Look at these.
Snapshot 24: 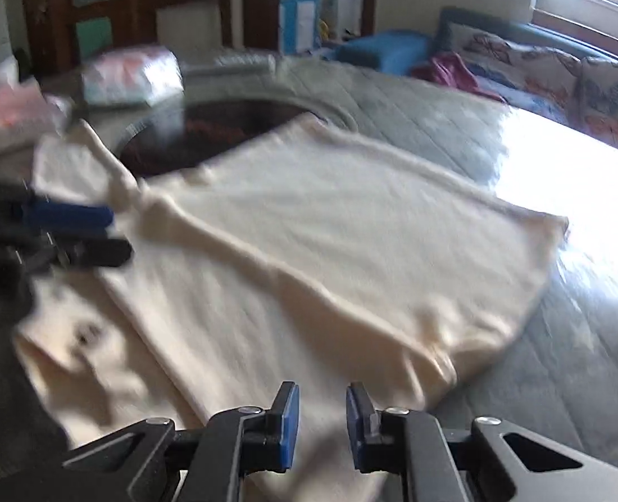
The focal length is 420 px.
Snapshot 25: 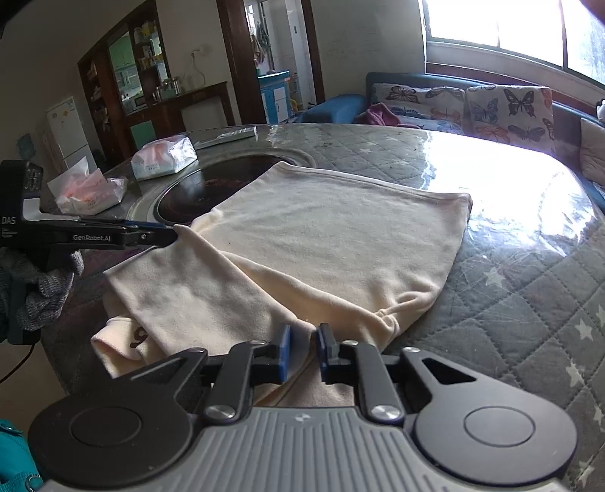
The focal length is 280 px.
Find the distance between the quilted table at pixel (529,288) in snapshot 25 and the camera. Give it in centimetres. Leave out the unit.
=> 18.2
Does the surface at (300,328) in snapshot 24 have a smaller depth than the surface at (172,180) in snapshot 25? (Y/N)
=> Y.
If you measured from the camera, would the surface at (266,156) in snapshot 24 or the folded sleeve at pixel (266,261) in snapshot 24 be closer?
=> folded sleeve at pixel (266,261) in snapshot 24
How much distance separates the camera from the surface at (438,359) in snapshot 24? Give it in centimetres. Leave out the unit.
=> 18.7
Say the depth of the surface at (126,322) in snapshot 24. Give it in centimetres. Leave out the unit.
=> 20.8
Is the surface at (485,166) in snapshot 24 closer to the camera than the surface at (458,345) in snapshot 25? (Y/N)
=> N.
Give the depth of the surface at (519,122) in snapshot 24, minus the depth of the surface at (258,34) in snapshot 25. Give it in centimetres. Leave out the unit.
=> -228.4
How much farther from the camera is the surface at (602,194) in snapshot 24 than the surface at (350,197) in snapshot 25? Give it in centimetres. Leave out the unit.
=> 5.0
